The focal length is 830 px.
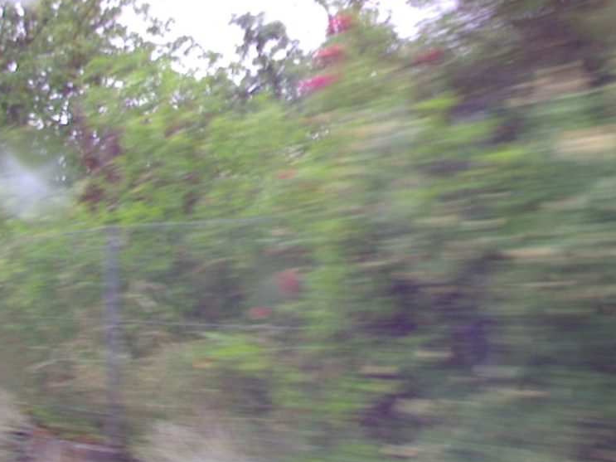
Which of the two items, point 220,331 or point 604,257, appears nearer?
point 604,257

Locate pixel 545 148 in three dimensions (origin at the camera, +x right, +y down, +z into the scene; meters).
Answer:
(0.78, -0.26, 2.66)

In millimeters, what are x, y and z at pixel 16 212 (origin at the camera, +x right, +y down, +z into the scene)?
(-2358, -141, 6867)

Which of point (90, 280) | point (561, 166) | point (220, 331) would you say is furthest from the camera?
point (90, 280)

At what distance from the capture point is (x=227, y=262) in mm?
5878

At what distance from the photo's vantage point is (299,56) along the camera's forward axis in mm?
4515

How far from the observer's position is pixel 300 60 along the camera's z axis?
14.8ft

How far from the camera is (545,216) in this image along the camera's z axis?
8.63 feet

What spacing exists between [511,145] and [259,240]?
2571 millimetres

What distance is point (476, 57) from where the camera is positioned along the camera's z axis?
3898mm

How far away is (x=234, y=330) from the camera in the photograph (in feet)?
17.3

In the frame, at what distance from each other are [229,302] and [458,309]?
2935mm

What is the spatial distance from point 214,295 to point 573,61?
306cm

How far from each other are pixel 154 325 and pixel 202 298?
44cm

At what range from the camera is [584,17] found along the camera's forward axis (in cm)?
346

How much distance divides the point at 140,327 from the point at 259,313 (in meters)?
0.91

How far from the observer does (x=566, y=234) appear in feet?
8.50

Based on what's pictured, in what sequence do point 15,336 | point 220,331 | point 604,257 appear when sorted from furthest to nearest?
1. point 15,336
2. point 220,331
3. point 604,257

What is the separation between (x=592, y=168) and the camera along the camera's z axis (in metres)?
2.65

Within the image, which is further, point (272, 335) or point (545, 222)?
point (272, 335)

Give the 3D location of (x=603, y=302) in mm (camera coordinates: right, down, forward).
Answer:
(815, 190, 2233)

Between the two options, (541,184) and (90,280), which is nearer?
(541,184)

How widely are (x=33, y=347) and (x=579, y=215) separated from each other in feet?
18.0
